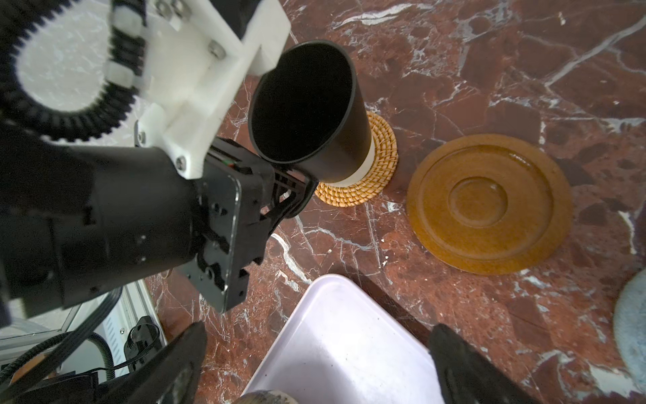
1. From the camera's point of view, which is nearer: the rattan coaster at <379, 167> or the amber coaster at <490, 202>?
The amber coaster
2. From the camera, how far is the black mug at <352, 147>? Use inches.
6.7 inches
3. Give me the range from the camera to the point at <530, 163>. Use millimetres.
176 millimetres
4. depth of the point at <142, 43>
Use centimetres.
8.2 centimetres
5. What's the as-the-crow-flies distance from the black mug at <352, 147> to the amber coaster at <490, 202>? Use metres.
0.122 metres
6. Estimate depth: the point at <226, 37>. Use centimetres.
9.5 centimetres
